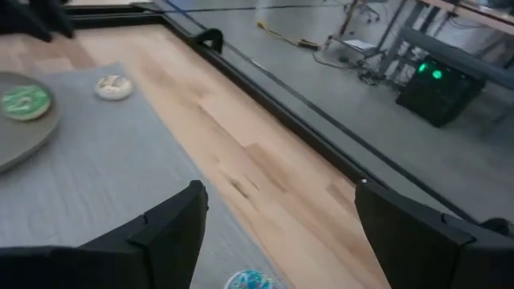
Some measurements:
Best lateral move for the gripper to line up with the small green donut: left.
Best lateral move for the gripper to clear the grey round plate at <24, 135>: right.
